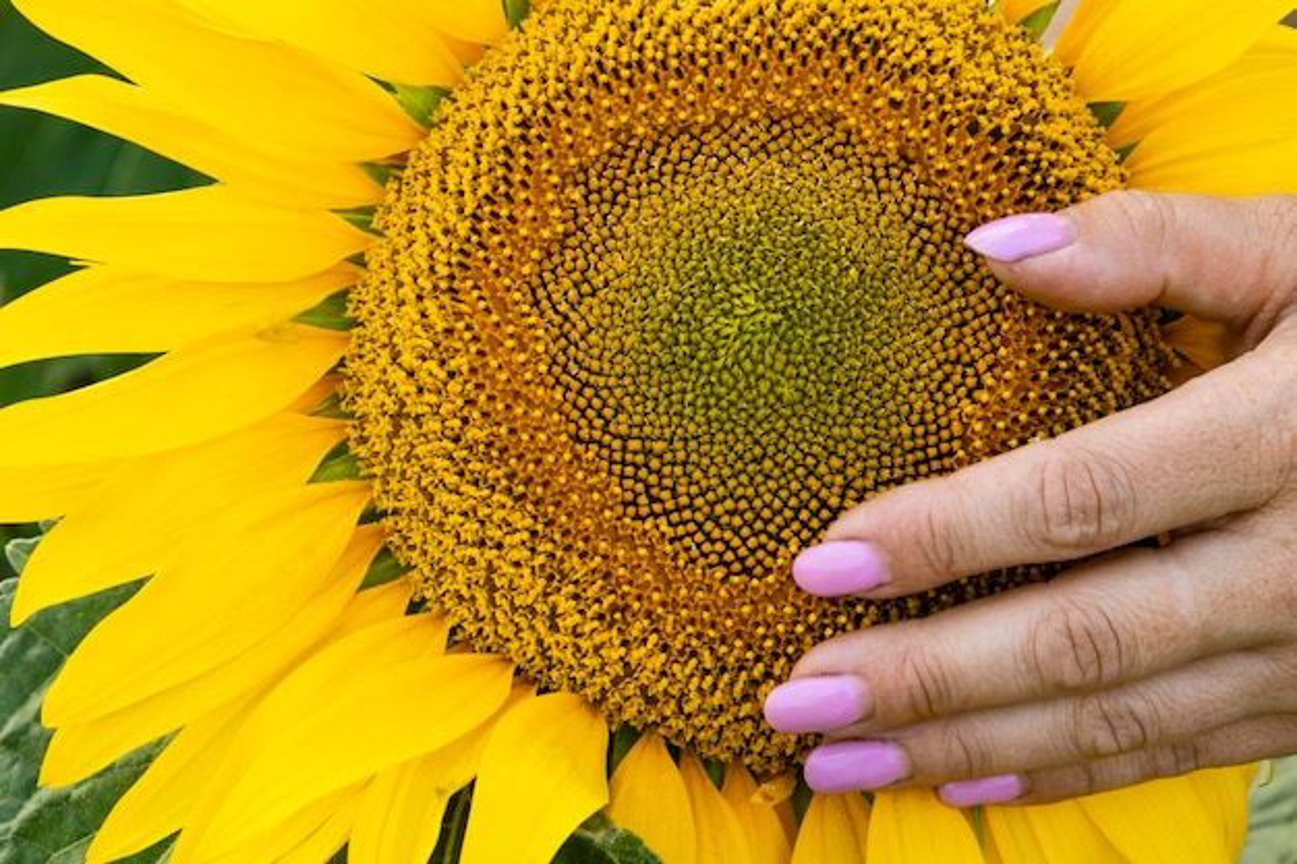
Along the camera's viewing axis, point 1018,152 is 13in out.
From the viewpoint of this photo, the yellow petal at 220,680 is 13in away.
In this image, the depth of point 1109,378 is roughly 13in.
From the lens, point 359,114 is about 13in away.
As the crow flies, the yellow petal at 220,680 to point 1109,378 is 6in.
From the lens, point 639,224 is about 13in away.
